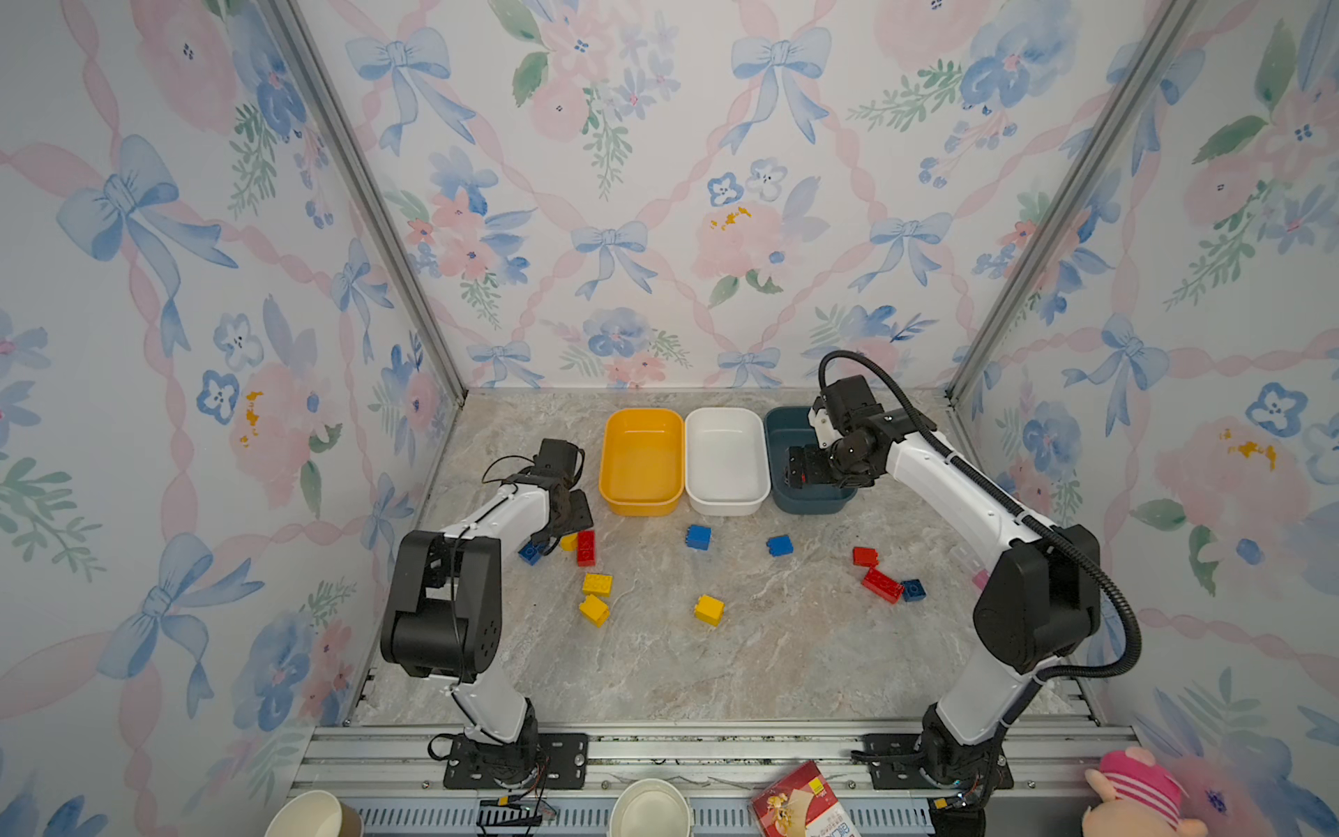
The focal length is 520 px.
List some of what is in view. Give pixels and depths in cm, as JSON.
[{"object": "white plastic bin", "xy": [727, 472], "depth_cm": 107.7}, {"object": "small red lego brick", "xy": [860, 556], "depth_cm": 96.3}, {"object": "aluminium rail frame", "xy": [724, 773], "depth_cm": 75.2}, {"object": "pink plush toy", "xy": [1128, 785], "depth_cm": 68.5}]
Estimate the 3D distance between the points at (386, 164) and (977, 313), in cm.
116.0
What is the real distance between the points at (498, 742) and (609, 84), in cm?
92.7
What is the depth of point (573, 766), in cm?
75.1
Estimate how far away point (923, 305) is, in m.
1.089
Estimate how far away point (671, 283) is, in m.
1.053
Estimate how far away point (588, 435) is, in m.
1.153
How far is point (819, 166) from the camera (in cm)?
88.0
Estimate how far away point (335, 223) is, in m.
0.831
